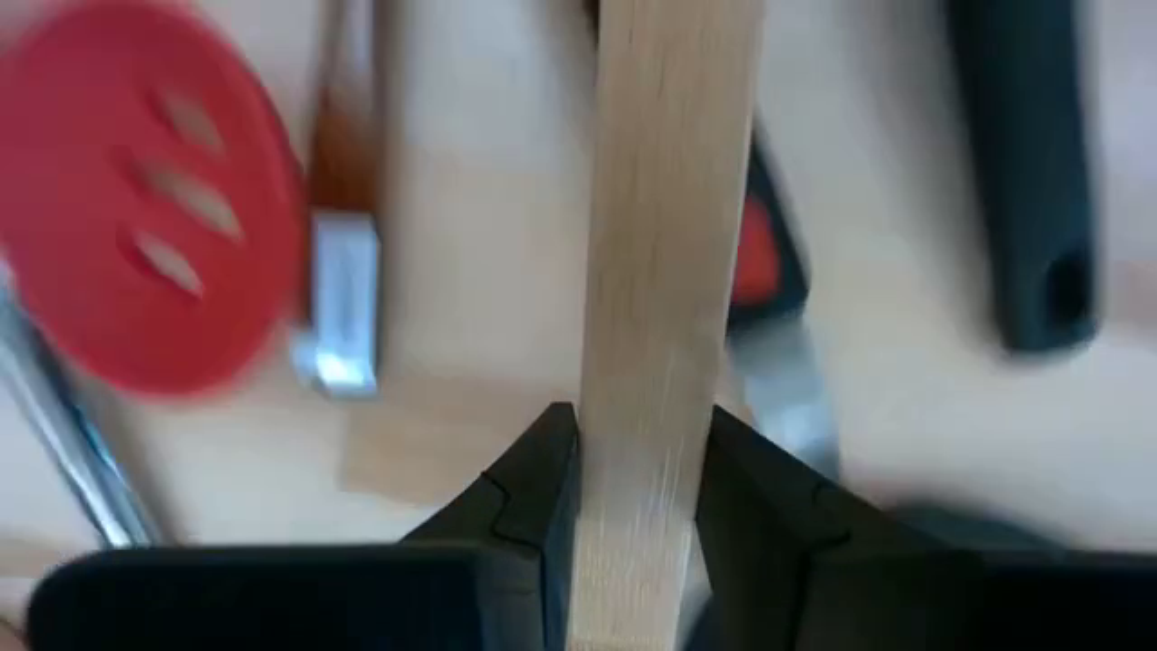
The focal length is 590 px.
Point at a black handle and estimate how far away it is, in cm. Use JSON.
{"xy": [1031, 163], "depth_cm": 12.5}
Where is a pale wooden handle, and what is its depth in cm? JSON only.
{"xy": [655, 272], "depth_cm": 8.0}
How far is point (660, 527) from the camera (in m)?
0.093
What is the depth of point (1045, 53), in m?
0.118
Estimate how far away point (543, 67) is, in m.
0.134
